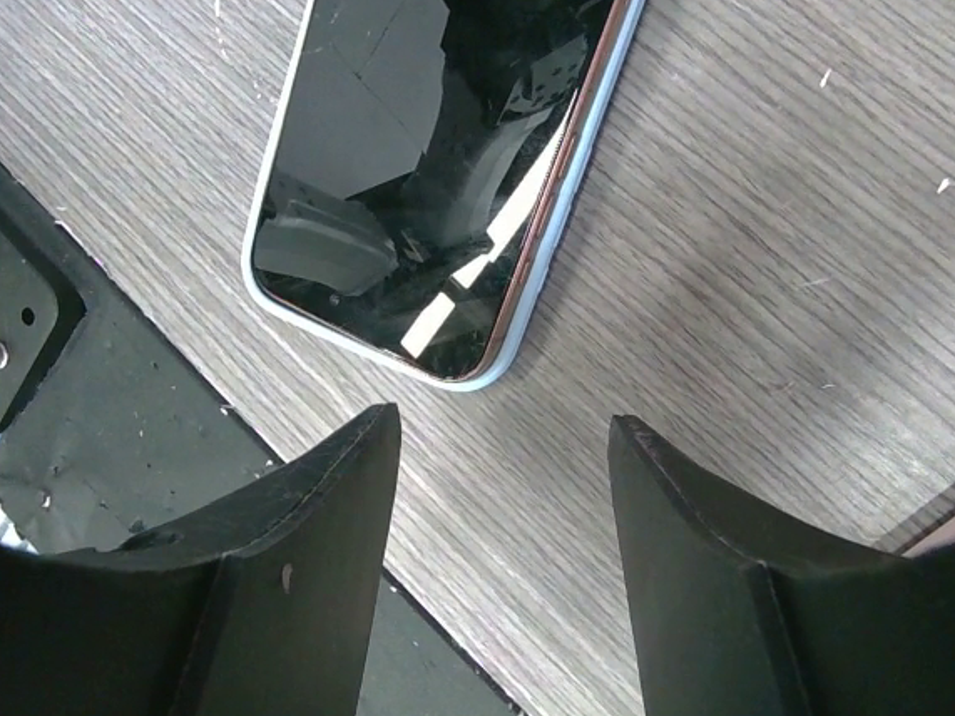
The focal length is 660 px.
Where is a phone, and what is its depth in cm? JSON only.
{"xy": [452, 76], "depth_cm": 15.4}
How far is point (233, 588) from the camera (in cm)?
6.2
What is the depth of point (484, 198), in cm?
15.5
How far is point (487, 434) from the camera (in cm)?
18.0
